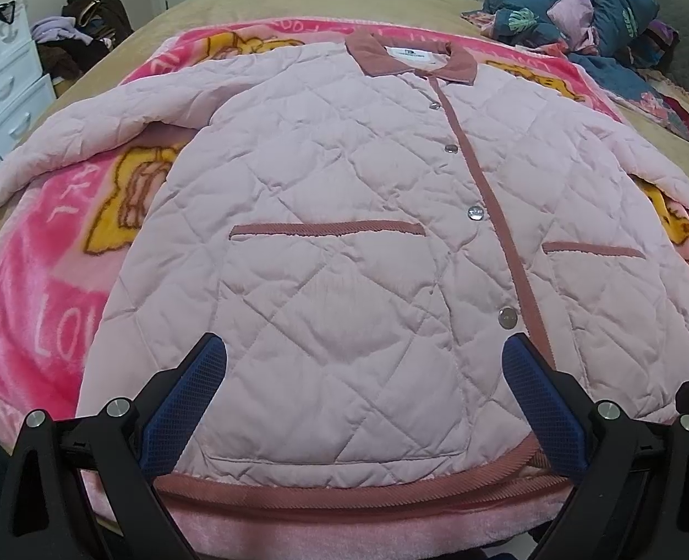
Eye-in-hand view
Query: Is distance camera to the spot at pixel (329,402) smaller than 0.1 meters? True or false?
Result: false
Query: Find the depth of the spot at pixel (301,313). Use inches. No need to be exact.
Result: about 8 inches
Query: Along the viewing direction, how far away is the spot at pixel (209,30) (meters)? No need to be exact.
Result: about 0.59 meters
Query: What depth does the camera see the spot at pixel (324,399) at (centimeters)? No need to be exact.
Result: about 17 centimeters
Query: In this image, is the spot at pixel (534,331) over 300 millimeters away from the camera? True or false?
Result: false
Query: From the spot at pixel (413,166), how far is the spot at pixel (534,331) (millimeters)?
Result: about 183 millimeters
